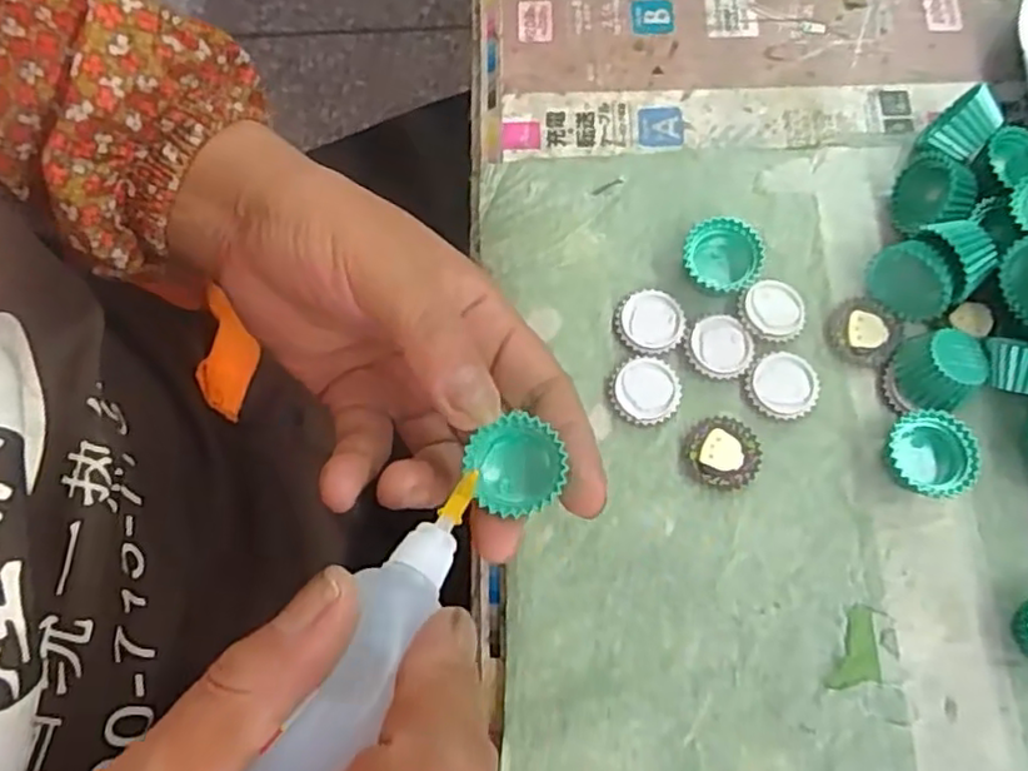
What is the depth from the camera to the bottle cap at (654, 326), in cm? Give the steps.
Edges: (613, 321), (686, 321)
Real size across the view ~ 3.0 cm
Apparent size = 686 - 613 = 73 px
Focal length ~ 780 px
Distance = focal length * real size / apparent size = 780 * 3.0 / 73 = 32.1 cm
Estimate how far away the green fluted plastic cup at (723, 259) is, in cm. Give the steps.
Edges: (682, 254), (765, 254)
Real size across the view ~ 3.4 cm
Apparent size = 765 - 682 = 83 px
Distance = focal length * real size / apparent size = 780 * 3.4 / 83 = 32.0 cm
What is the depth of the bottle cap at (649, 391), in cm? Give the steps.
Edges: (607, 391), (681, 391)
Real size across the view ~ 3.0 cm
Apparent size = 681 - 607 = 74 px
Distance = focal length * real size / apparent size = 780 * 3.0 / 74 = 31.6 cm
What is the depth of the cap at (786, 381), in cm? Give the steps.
Edges: (742, 386), (820, 386)
Real size across the view ~ 3.1 cm
Apparent size = 820 - 742 = 78 px
Distance = focal length * real size / apparent size = 780 * 3.1 / 78 = 31.0 cm
